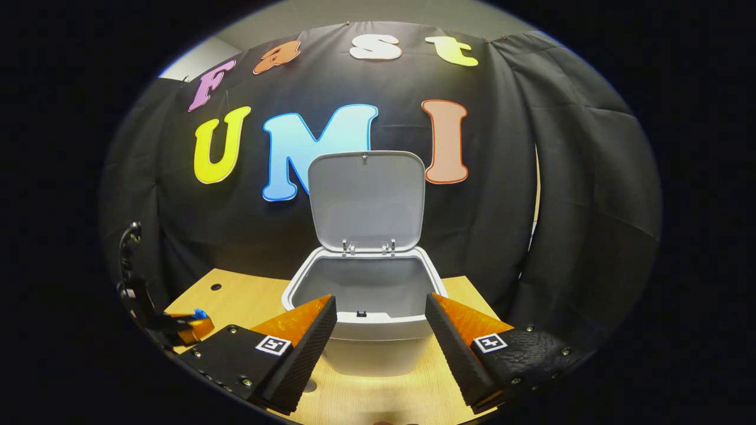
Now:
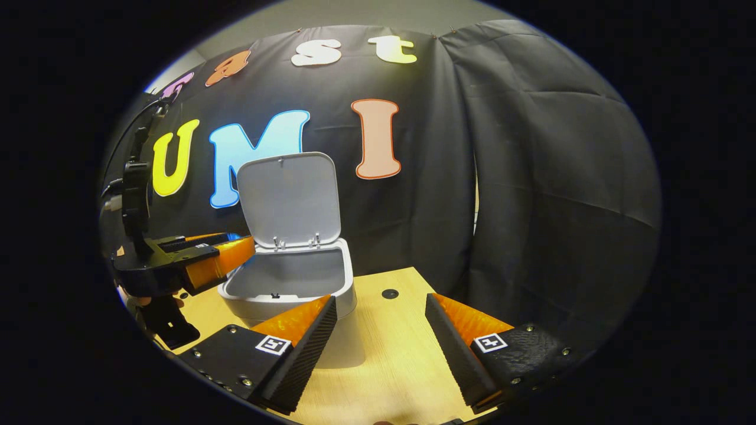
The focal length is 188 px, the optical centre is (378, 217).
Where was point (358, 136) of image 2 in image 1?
[428, 137]
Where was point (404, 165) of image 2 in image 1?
[470, 172]
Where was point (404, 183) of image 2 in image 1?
[468, 190]
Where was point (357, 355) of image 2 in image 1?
[406, 364]
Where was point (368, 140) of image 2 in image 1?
[438, 142]
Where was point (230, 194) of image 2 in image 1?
[286, 187]
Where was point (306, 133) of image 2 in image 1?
[374, 129]
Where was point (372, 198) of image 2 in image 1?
[436, 203]
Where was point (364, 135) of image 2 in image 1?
[434, 137]
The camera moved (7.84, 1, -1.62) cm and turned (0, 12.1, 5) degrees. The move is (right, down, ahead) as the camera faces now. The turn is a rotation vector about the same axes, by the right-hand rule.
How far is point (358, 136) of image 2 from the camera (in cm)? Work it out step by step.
Match in image 1: (428, 137)
Lens distortion: too large to triangulate
Depth ≈ 52.1 cm
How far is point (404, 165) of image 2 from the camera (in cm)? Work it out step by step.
Match in image 1: (470, 172)
Lens distortion: too large to triangulate
Depth ≈ 60.0 cm
